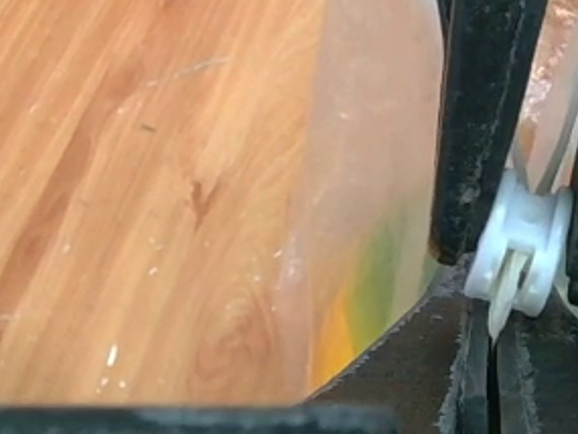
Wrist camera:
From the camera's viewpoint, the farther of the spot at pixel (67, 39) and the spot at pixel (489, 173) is the spot at pixel (67, 39).
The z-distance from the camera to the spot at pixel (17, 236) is 425 millimetres.
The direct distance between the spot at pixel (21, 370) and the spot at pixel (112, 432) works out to 382 millimetres.
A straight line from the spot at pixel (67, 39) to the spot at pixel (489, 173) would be 397 millimetres long.
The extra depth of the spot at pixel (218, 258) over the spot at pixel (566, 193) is 309 millimetres.
